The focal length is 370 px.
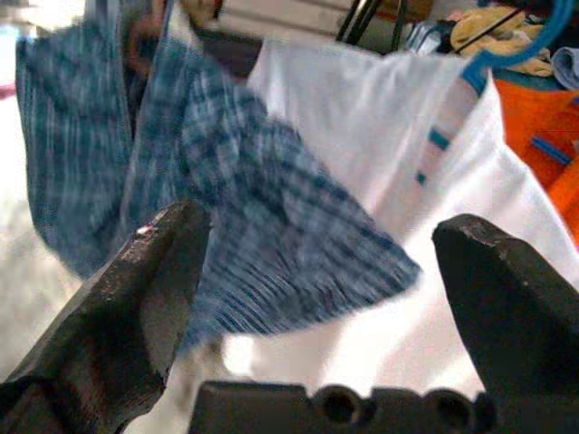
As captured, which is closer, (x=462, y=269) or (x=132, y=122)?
(x=462, y=269)

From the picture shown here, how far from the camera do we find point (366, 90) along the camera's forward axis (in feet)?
1.006

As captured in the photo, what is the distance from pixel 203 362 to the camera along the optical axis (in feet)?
2.609

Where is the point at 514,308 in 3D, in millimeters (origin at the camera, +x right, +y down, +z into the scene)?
(44, 19, 72)

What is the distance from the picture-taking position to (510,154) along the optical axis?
25.2cm

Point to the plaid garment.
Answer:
(243, 207)

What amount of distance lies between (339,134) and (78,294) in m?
0.289

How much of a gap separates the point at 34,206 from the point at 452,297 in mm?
302

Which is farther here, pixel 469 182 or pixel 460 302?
pixel 469 182

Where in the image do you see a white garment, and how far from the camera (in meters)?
(361, 118), 0.315 meters

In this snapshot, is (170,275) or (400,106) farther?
(400,106)

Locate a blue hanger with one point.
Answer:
(538, 45)

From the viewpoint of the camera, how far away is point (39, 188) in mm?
274

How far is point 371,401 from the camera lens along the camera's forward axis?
2.11 inches

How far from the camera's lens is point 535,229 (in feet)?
0.827

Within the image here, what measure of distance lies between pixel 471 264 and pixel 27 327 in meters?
0.941

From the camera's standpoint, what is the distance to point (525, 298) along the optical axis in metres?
0.069

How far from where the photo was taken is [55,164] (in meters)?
0.267

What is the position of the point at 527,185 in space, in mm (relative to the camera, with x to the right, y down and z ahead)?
(158, -17, 245)

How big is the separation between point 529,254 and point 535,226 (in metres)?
0.211
